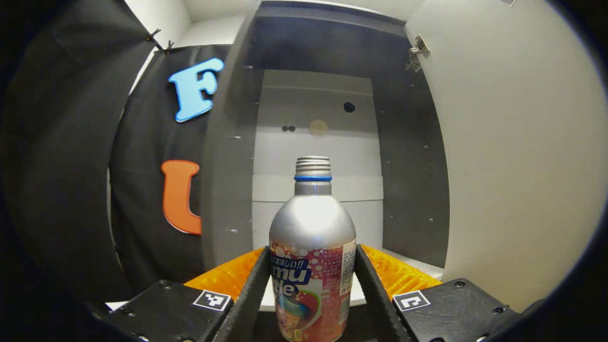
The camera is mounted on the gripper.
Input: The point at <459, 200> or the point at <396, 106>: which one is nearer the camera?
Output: the point at <459, 200>
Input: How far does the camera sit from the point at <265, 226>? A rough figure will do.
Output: 49cm
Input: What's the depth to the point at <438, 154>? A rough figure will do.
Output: 30cm
